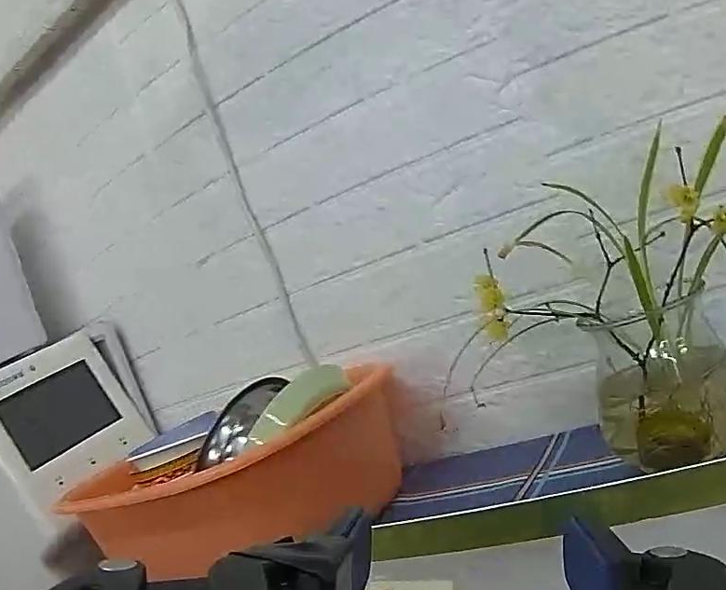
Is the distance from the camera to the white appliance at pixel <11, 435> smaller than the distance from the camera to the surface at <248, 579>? no
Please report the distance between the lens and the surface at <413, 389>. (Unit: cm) around 70.0 centimeters
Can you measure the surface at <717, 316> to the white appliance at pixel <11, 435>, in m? around 0.772 meters
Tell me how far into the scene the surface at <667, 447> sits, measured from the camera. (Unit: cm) around 43.4 centimeters
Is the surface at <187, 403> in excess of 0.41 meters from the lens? yes
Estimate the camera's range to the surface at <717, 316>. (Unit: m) around 0.529 meters
